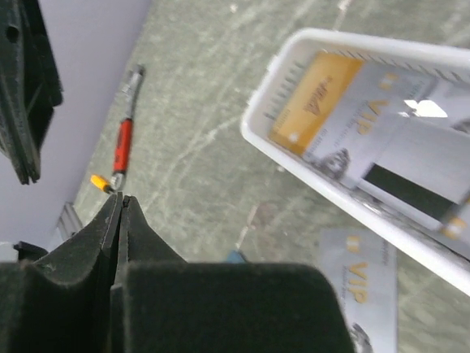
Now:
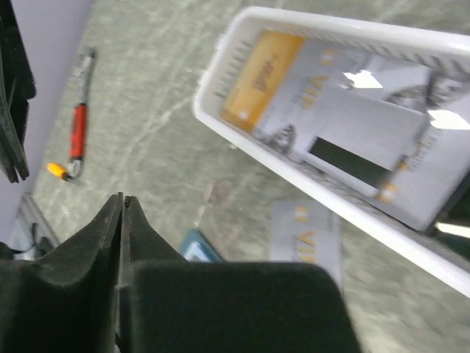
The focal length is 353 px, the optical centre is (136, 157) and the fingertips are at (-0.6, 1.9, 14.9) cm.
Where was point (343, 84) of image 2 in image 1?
[404, 111]
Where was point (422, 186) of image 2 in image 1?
out of view
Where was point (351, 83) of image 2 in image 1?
[413, 111]
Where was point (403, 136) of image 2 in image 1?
out of view
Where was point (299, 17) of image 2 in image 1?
[358, 40]
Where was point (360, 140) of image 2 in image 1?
[423, 170]
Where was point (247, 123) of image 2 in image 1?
[297, 145]
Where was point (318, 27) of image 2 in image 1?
[379, 50]
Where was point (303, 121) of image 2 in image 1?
[358, 146]
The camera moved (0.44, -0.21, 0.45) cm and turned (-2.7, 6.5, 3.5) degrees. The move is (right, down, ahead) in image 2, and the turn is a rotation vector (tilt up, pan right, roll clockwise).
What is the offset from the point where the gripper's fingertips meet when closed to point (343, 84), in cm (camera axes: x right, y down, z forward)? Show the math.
Match in image 1: (404, 111)
Lens distortion: small
With the camera's turn undone = (404, 111) rotated by (2.7, -6.5, -3.5) degrees = (344, 84)
Parallax in x = 344 - 343 = 1 px, too small to triangulate
Depth by eye ≈ 24.2 cm
Right of the camera ≈ 14.4 cm
Down from the camera ≈ -5.1 cm
Offset = (right, down, depth) - fingertips = (14.4, -5.1, 24.2) - (-0.6, 1.9, 14.9) = (15.0, -7.0, 9.3) cm
If I closed now, would that point be between the fingertips? no
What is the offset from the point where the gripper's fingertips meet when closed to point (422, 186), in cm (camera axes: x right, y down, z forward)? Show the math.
Match in image 1: out of view, so can't triangulate
Depth by eye ≈ 19.1 cm
Right of the camera ≈ 15.7 cm
Down from the camera ≈ 1.6 cm
Offset = (right, down, depth) - fingertips = (15.7, 1.6, 19.1) - (-0.6, 1.9, 14.9) = (16.3, -0.3, 4.2) cm
If I closed now, would that point be between the fingertips? no
